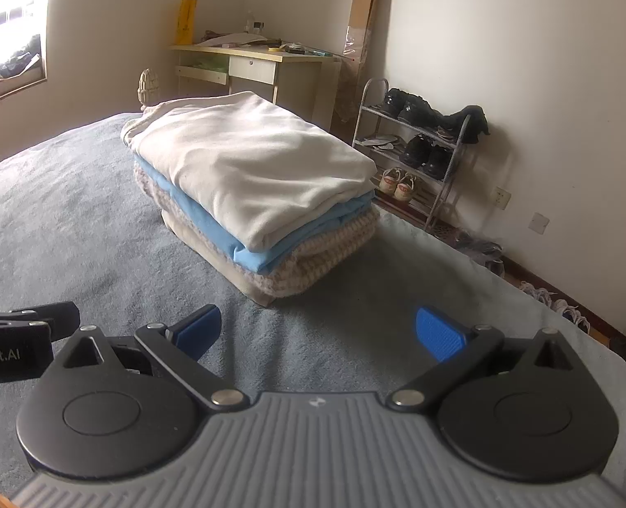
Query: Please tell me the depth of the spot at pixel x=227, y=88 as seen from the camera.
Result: About 121.1 centimetres
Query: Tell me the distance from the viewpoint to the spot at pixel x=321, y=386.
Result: About 23.2 centimetres
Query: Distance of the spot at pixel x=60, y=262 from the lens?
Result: About 31.3 centimetres
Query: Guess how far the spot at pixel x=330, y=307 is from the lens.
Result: About 29.6 centimetres
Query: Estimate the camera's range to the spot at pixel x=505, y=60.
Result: About 80.5 centimetres
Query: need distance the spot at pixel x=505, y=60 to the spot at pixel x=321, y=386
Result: About 122.2 centimetres
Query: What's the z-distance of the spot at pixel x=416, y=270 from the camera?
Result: About 34.0 centimetres
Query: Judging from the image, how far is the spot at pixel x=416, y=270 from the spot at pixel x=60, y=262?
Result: About 46.0 centimetres
